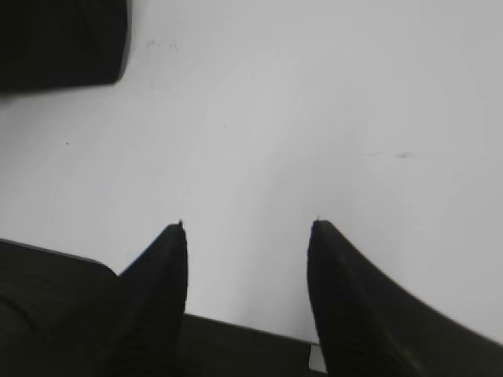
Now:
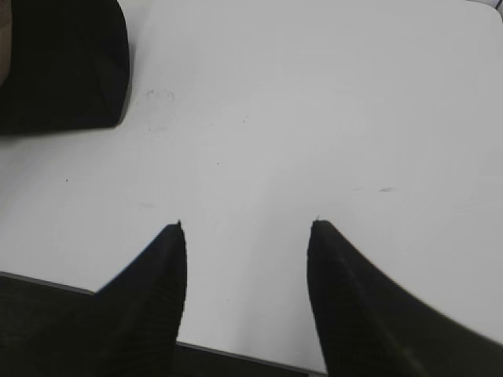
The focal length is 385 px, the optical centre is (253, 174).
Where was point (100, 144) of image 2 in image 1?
[99, 102]
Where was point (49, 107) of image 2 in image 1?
[43, 64]
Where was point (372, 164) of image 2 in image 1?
[388, 129]
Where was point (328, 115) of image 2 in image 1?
[344, 71]
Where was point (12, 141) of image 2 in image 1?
[10, 98]
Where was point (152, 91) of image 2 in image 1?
[153, 42]
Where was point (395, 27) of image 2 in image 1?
out of view
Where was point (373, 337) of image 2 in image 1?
on the gripper
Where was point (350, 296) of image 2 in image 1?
on the gripper
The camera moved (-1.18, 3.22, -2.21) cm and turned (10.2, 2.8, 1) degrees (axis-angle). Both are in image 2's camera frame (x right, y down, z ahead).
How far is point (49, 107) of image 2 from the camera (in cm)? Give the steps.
Same point in image 1: (43, 64)
Lens distortion: small
Corrected for the turn = (43, 64) rotated by (-10.2, -2.8, -1) degrees = (24, 137)
Shift in y = 137 - 107 = 30 px
Pixels from centre = 137 - 174 = -37 px
Depth = (focal length × move down - pixels from centre × move ahead) / shift = (385 × 3.22 - (-37) × (-2.21)) / 30 = (1239.7 - 81.77) / 30 = 1157.93 / 30 = 38.6 cm
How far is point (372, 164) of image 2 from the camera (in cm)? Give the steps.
Same point in image 1: (388, 129)
Lens distortion: small
Corrected for the turn = (388, 129) rotated by (-10.2, -2.8, -1) degrees = (366, 196)
Shift in y = 196 - 164 = 32 px
Pixels from centre = 196 - 174 = 22 px
Depth = (focal length × move down - pixels from centre × move ahead) / shift = (385 × 3.22 - 22 × (-2.21)) / 32 = (1239.7 - (-48.62)) / 32 = 1288.32 / 32 = 40.3 cm
